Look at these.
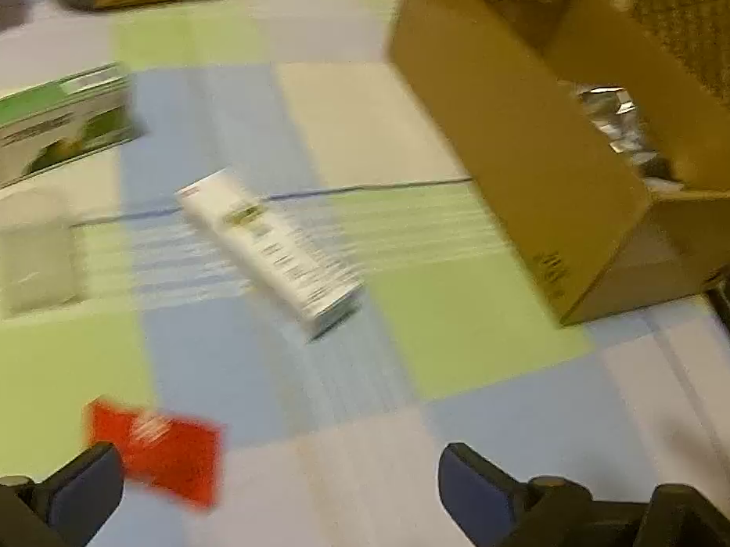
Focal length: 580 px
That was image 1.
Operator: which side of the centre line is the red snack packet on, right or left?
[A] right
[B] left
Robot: B
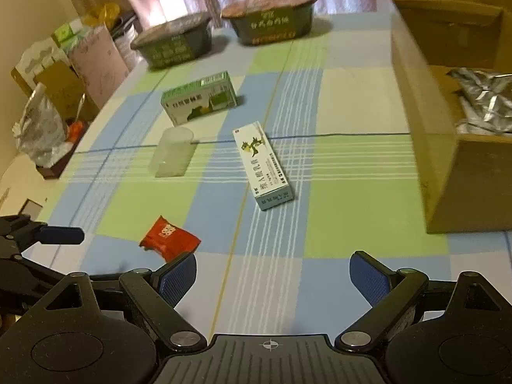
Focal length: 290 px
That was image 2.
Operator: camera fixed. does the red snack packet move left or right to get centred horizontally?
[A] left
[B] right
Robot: B
